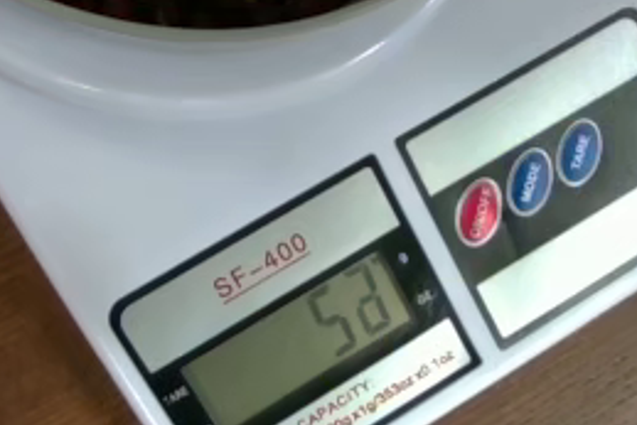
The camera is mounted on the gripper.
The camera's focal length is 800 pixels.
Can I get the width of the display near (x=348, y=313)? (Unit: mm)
I'd say 17 millimeters.
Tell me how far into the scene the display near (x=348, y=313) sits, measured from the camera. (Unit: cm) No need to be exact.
It's about 18 centimeters away.
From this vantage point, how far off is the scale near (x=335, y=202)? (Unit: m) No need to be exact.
Somewhere near 0.18 meters.
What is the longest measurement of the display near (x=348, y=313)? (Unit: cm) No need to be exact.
I make the display near (x=348, y=313) about 5 centimeters.
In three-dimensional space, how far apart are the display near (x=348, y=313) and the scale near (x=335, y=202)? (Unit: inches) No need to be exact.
1 inch or so.
